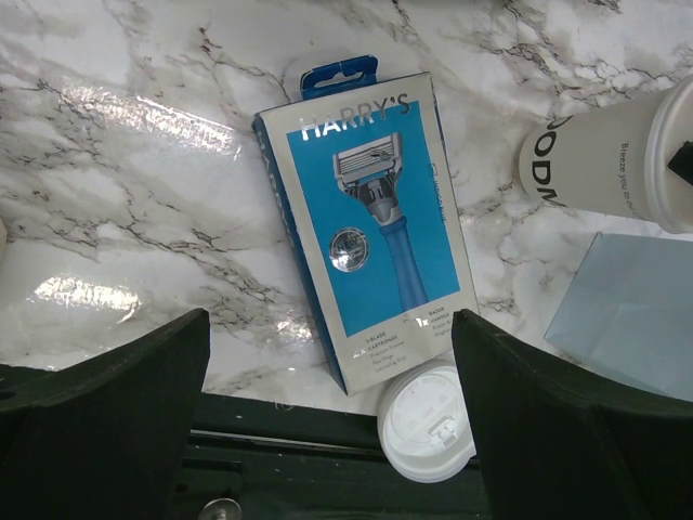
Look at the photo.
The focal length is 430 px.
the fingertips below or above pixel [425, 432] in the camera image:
above
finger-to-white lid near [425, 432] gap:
22.6 cm
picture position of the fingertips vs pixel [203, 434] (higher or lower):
higher
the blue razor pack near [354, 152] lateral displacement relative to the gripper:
right 1.0 cm
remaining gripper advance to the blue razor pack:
14.1 cm
